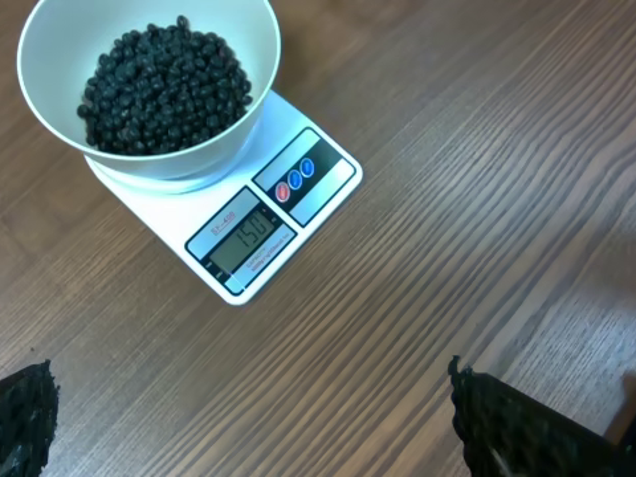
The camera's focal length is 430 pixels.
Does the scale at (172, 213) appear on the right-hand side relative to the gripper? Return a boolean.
false
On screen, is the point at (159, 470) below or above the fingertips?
below
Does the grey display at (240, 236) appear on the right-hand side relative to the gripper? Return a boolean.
false
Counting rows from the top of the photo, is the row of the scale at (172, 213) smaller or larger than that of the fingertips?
smaller
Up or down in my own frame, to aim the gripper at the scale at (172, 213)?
down
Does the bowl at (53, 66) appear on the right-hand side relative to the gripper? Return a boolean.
false
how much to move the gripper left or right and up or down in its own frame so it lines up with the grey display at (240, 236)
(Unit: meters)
left by 0.018 meters, then down by 0.068 meters
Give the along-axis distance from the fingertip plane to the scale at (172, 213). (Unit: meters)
0.228 meters
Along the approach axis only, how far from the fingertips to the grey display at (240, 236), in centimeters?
21.9 centimeters
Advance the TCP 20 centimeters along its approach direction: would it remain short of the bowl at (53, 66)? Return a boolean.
true
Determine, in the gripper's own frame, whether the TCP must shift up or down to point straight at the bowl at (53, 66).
up
